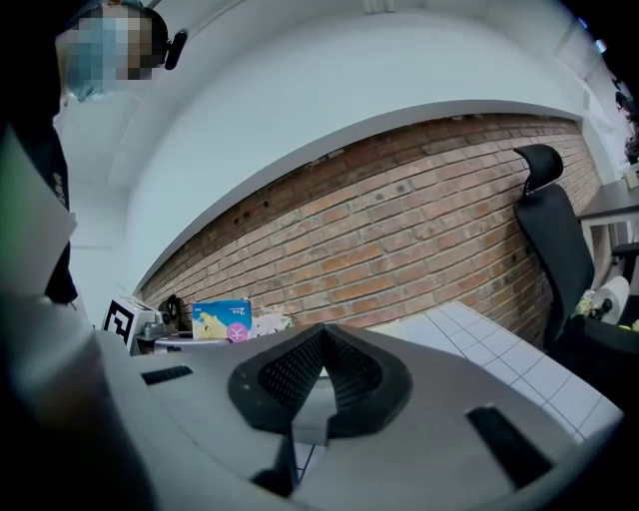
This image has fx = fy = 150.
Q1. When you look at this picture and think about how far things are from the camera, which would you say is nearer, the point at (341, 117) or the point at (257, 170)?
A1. The point at (341, 117)

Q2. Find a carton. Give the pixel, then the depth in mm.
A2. (222, 319), 180 millimetres

